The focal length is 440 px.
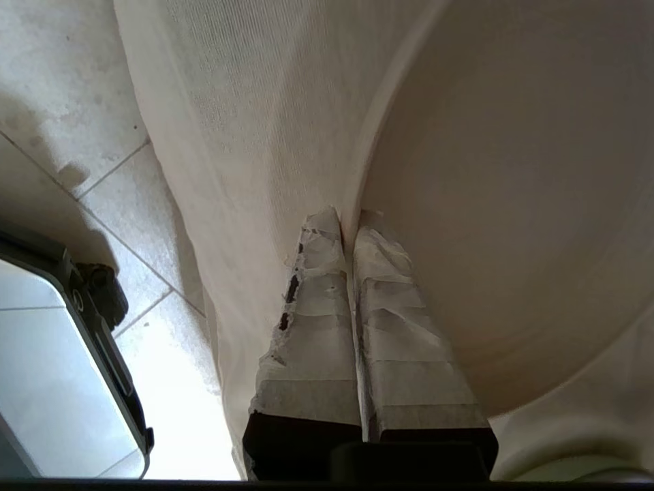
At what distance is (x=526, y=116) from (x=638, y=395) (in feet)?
0.728

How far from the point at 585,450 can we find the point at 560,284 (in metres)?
0.124

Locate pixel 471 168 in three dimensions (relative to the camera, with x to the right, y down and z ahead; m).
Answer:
(0.053, -0.028, 0.165)

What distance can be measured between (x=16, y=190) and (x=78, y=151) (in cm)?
8.7

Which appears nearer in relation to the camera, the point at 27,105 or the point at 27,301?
the point at 27,301

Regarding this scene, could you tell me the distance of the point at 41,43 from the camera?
487 mm

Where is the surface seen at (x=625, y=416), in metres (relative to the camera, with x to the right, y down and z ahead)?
(0.179, 0.102, 0.271)

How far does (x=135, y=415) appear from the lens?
448mm

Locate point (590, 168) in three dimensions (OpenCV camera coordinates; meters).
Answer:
(0.106, -0.031, 0.183)

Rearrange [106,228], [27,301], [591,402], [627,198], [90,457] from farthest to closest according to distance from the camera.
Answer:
[106,228] > [90,457] > [27,301] > [591,402] > [627,198]

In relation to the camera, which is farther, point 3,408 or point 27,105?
point 27,105

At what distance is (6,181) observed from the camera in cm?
51.8

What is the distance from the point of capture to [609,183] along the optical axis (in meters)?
0.188

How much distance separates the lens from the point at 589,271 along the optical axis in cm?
20.1

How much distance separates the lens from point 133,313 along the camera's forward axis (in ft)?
2.076

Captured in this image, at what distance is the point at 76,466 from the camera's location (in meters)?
0.421

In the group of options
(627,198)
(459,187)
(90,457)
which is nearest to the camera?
(459,187)

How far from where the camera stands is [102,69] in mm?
517

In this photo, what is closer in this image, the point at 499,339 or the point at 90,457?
the point at 499,339

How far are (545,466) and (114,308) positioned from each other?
458 mm

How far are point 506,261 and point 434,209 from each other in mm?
46

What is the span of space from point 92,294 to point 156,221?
0.164m

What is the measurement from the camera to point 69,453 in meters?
0.414
